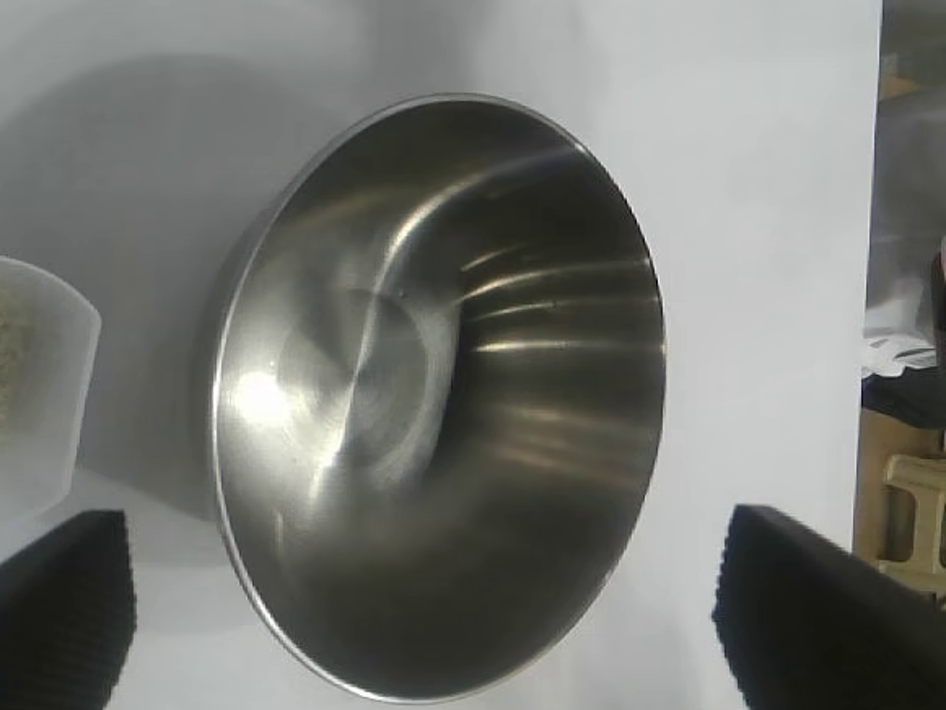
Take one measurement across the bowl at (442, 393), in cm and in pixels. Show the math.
Physical span ≈ 19.1 cm
Edges: (437, 96), (437, 699)
Span in the image = 699 - 96 = 603 px
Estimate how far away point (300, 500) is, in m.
0.357
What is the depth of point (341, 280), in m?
0.360
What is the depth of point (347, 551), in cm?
35.1
